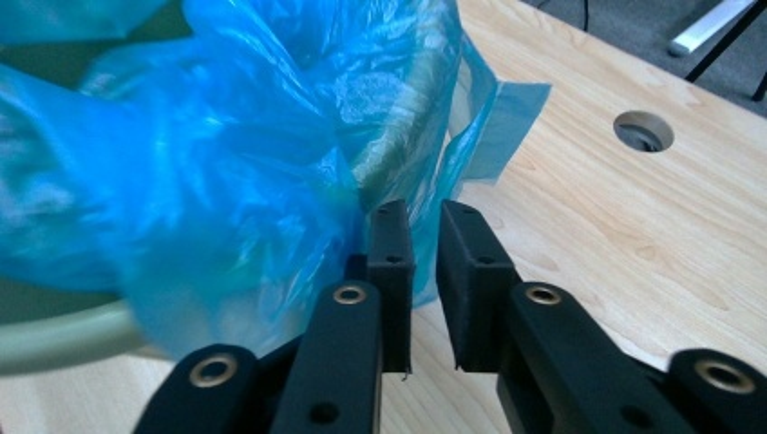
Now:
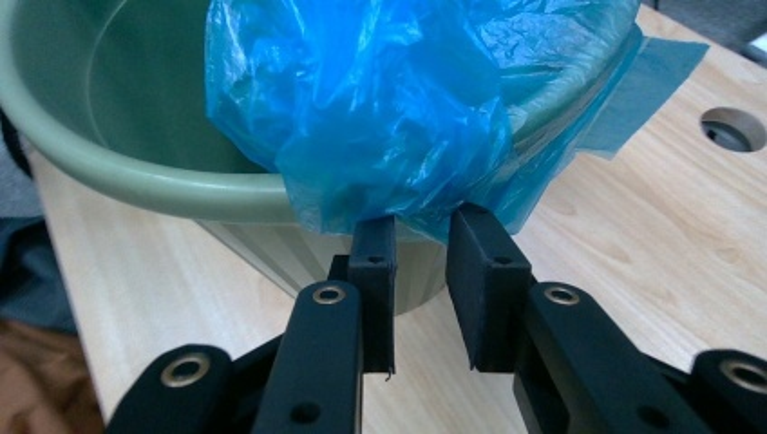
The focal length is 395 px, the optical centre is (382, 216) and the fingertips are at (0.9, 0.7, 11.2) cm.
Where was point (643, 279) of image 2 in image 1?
[571, 285]
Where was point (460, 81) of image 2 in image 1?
[291, 146]
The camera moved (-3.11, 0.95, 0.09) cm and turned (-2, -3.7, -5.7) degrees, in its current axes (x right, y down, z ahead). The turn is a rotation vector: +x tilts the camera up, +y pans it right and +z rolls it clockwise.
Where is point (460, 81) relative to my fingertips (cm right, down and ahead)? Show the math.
Same point in image 1: (291, 146)
Lens distortion: small
Corrected for the turn = (291, 146) rotated by (2, 3.7, 5.7) degrees = (325, 125)
Disparity in x = 325 − 460 = -135 px
Pixels from centre = 325 − 382 = -57 px
Depth = (focal length × move right − pixels from centre × move ahead) ÷ disparity = (395 × (-3.11) − (-57) × 0.09) ÷ (-135) = (-1228.45 − (-5.13)) ÷ (-135) = -1223.32 ÷ (-135) = 9.1 cm
Right of the camera = (x − centre x) × depth ÷ focal length = (460 − 382) × 9.1 ÷ 395 = 1.8 cm
Down from the camera = (y − centre y) × depth ÷ focal length = (81 − 216) × 9.1 ÷ 395 = -3.1 cm
From the fingertips = (right, down, depth) − fingertips = (1.8, -3.1, 9.1) − (0.9, 0.7, 11.2) = (0.9, -3.8, -2.1) cm
Between the fingers? no
